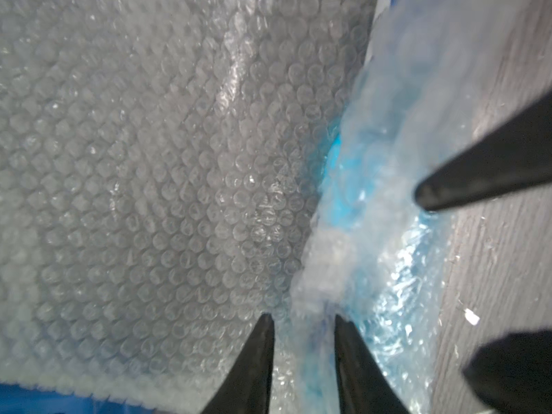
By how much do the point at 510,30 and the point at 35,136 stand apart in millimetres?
253

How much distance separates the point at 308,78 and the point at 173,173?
0.089 m

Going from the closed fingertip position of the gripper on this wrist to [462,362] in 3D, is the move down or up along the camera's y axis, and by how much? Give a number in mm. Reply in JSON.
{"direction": "down", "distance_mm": 46}

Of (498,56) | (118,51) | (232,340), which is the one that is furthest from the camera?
(232,340)

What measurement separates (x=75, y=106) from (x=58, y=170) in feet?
0.112

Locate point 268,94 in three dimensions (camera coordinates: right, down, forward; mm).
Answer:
(-4, -56, 123)

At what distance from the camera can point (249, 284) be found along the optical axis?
0.494ft

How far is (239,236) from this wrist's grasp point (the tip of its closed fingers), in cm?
6.5

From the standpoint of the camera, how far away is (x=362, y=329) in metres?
0.119

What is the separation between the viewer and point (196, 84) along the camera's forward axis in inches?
4.98

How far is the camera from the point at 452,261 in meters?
0.129

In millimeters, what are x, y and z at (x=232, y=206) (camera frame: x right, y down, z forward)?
(-25, 0, 139)

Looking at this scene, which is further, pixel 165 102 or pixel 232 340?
pixel 232 340

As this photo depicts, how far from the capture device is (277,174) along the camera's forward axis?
0.432 feet

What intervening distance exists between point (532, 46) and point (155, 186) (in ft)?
0.683

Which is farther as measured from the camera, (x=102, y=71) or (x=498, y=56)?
(x=102, y=71)

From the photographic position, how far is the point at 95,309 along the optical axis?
0.494 ft

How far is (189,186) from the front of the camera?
0.138m

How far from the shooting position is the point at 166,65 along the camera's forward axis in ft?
0.414

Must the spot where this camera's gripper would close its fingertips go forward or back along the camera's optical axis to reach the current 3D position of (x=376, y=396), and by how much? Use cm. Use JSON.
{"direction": "back", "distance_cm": 3.8}

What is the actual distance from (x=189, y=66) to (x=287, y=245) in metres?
0.107

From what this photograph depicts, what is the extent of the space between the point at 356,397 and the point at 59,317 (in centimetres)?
17.5

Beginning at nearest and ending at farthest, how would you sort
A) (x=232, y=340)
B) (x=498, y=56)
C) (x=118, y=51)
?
(x=498, y=56) < (x=118, y=51) < (x=232, y=340)

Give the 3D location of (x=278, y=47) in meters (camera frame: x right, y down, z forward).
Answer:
(0.002, -0.077, 0.118)

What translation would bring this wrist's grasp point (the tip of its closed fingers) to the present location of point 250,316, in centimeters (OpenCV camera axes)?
(-2.6, 1.9, 5.9)

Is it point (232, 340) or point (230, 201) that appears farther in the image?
point (232, 340)

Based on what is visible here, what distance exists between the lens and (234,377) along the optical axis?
0.223 ft
